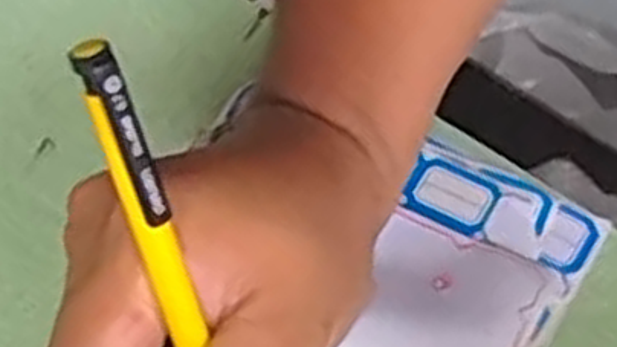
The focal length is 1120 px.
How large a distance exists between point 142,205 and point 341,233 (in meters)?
0.063

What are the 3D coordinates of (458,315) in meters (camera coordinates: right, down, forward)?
(0.046, 0.043, 0.340)

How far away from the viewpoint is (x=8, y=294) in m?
0.346

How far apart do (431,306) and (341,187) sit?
0.065 meters

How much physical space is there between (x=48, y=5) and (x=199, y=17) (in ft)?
0.182

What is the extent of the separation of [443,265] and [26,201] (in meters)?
0.137

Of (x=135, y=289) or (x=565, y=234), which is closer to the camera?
(x=135, y=289)

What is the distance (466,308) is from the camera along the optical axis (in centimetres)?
34.2

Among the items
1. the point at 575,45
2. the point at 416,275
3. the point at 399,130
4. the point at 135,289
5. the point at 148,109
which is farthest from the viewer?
the point at 575,45

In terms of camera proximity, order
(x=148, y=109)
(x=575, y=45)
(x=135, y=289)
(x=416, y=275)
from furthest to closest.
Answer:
1. (x=575, y=45)
2. (x=148, y=109)
3. (x=416, y=275)
4. (x=135, y=289)

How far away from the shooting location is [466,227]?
36.7 cm

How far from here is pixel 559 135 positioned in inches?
17.16

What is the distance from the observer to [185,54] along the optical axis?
413 millimetres

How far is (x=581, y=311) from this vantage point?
0.349m

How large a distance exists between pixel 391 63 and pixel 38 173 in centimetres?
13.0

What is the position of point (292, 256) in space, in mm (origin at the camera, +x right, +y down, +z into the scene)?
(-4, 20, 277)

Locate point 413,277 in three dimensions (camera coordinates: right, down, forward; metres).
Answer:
(0.033, 0.033, 0.351)

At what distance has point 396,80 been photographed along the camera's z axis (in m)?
0.320

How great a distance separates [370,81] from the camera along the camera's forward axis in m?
0.317

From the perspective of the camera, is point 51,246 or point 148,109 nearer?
point 51,246

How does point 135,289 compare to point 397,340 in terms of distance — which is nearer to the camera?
point 135,289

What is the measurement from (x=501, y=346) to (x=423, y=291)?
0.100 ft

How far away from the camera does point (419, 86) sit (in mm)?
323
